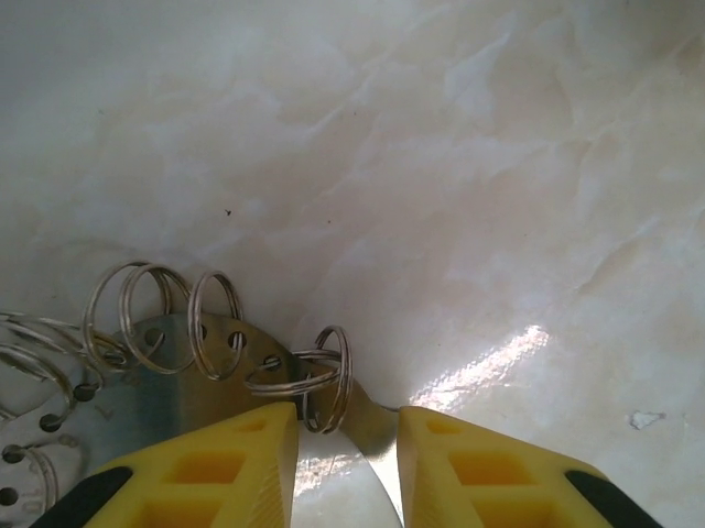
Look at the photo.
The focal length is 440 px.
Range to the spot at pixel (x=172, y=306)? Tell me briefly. Roughly 9.8 centimetres.
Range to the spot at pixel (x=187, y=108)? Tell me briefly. Roughly 9.5 centimetres.
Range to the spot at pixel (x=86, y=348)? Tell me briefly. Roughly 9.5 centimetres.
